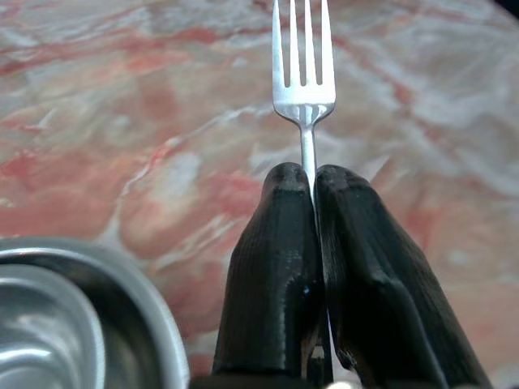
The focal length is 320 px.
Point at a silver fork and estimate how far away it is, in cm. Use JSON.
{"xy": [305, 104], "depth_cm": 12.0}
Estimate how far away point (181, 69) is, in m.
0.360
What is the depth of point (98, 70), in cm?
36.4
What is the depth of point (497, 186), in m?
0.222
